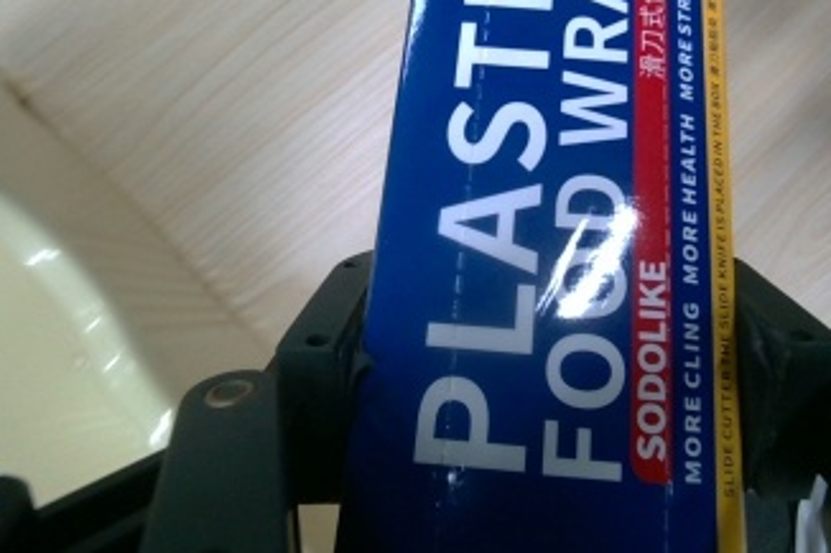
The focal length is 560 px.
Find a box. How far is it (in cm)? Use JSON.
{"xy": [546, 437], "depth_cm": 7.7}
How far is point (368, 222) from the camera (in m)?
0.298
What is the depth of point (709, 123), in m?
0.090
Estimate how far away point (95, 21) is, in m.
0.287
